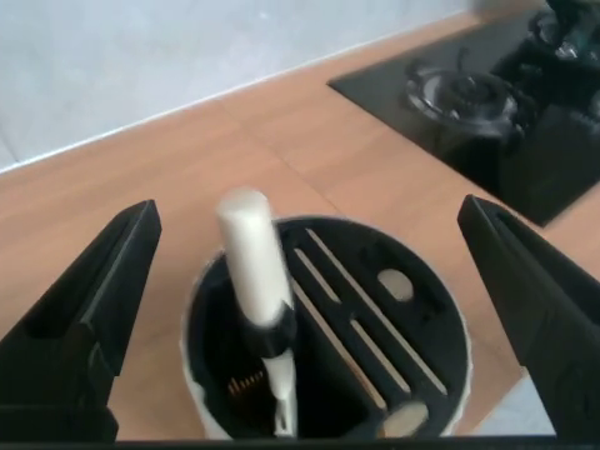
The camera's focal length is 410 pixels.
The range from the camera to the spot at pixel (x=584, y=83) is 0.799 m.
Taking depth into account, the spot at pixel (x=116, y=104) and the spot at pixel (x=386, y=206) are 0.430 m apart.
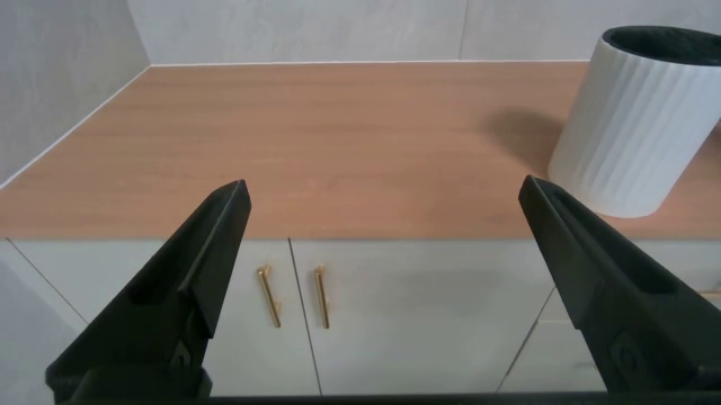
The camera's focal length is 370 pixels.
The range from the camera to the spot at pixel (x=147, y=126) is 0.689 m.
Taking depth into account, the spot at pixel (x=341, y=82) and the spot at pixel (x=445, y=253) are 0.515 m apart.
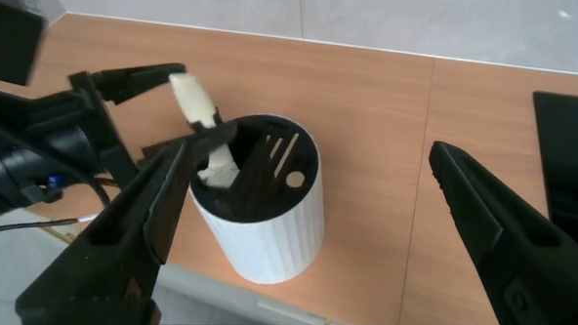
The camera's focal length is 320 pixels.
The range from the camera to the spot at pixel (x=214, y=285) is 0.541 m.
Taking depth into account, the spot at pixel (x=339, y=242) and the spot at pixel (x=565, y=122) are 0.504 m apart.
